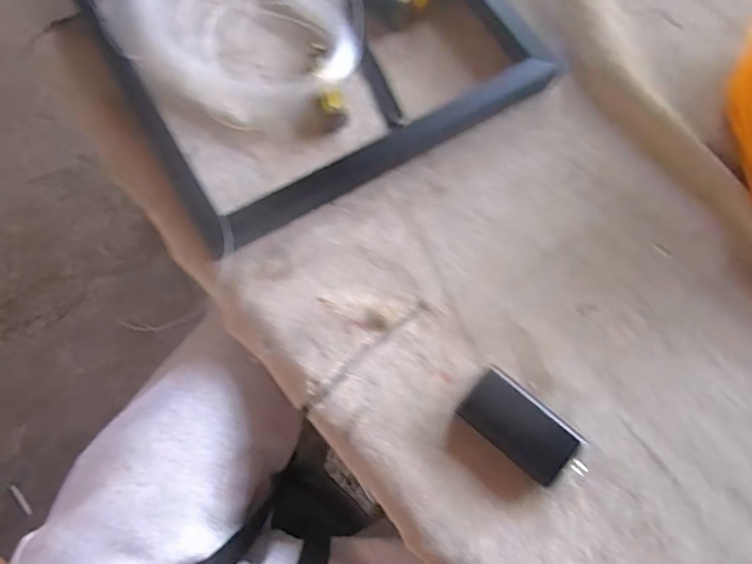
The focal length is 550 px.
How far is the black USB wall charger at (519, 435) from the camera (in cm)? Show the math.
Edge pixels: (472, 385), (568, 466)
True size ~ 9.1 cm
Size in the image = sqrt((568 - 472)**2 + (466 - 385)**2) = 126 px
Distance = focal length * true size / size in the image = 550 * 9.1 / 126 = 39.7 cm
